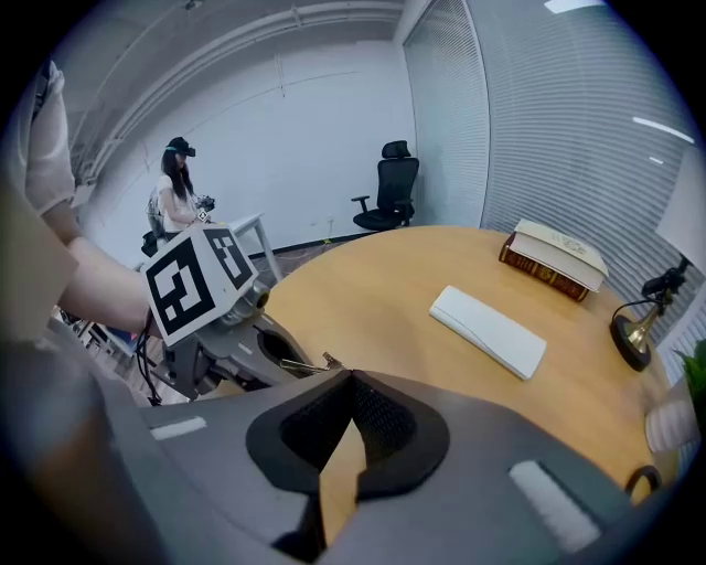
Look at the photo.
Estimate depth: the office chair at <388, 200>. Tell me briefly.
Roughly 1.711 m.

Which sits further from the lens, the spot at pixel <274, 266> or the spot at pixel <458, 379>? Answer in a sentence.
That's the spot at pixel <274, 266>.

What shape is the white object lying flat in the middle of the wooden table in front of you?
A long rectangle

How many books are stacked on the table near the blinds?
Two

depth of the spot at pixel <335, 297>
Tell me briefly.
Maybe 0.307 m.

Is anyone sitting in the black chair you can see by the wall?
No, it's empty

